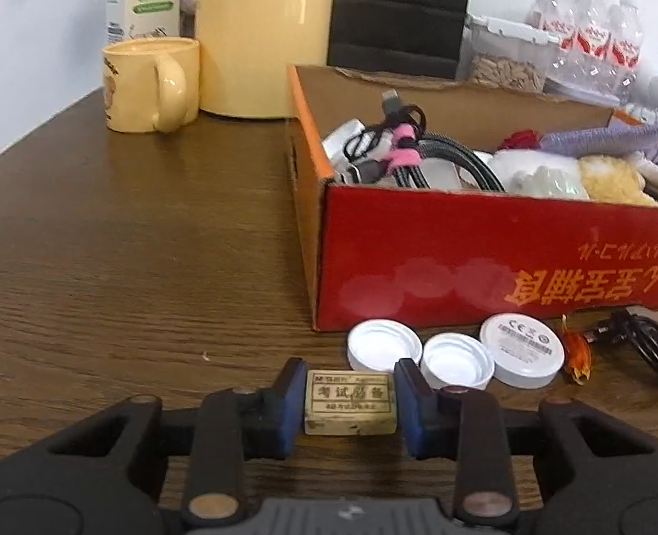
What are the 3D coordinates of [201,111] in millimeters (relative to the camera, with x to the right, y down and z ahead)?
(-134, -160, 455)

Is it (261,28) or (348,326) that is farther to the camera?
(261,28)

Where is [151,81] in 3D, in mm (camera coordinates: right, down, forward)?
(-155, -159, 363)

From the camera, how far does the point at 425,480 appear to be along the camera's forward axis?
0.482 feet

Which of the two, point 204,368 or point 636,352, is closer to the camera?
point 204,368

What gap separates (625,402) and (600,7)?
2.164ft

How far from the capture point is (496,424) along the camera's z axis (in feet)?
0.279

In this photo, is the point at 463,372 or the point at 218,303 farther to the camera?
the point at 218,303

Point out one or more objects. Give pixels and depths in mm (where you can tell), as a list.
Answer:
- white round disc (523, 348): 190 mm
- red cardboard box (531, 256): 190 mm
- brown wood-grain table (61, 262): 231 mm
- black coiled cord (647, 344)
- small yellowish rectangular eraser (351, 401): 138 mm

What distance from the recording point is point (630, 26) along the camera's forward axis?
0.548 m

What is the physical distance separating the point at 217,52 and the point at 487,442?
1.403 feet

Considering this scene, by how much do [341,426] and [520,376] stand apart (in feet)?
0.285

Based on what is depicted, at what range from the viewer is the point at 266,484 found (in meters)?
0.142

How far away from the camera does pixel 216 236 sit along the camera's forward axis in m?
0.264

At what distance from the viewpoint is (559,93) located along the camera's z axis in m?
0.544

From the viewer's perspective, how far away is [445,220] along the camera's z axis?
6.80 inches

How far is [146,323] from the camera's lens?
0.200 metres

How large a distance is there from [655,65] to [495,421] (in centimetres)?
78.3
